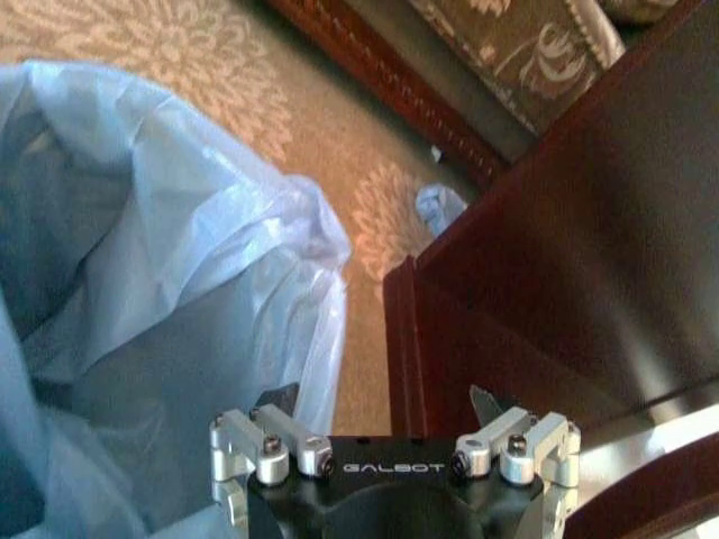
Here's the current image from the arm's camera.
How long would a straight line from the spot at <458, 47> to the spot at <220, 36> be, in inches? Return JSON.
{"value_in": 18.1}

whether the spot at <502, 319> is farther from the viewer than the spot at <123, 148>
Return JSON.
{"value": true}

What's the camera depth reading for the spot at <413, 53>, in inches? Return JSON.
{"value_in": 31.2}

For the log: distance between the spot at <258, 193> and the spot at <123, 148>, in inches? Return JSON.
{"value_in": 3.2}

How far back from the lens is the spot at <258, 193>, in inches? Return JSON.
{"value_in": 9.4}

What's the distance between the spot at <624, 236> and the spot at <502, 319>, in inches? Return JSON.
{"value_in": 9.8}

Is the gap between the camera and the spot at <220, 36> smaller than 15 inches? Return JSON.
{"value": false}

